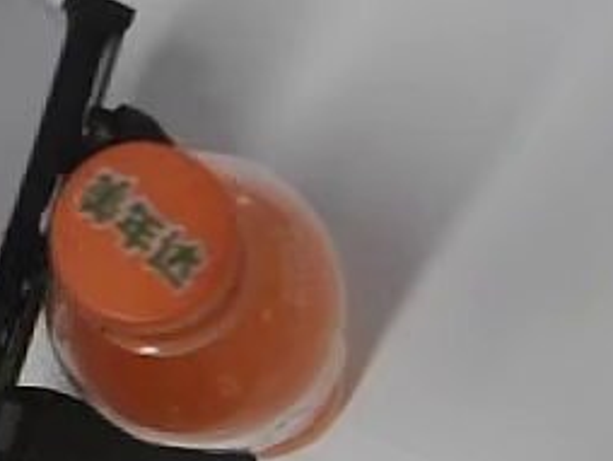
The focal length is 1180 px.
[request] In camera terms, the target is the bottle at pixel [194, 310]: what left/right, up/down and forward/back move should the small orange cap at pixel [146, 237] make to get there? (in meters) No need to be exact. Count left and down and forward as positive.
[reply] (-0.01, 0.01, 0.00)
[request] In the robot's view, is the small orange cap at pixel [146, 237] wider than 0.048 meters? (yes/no)
[reply] No
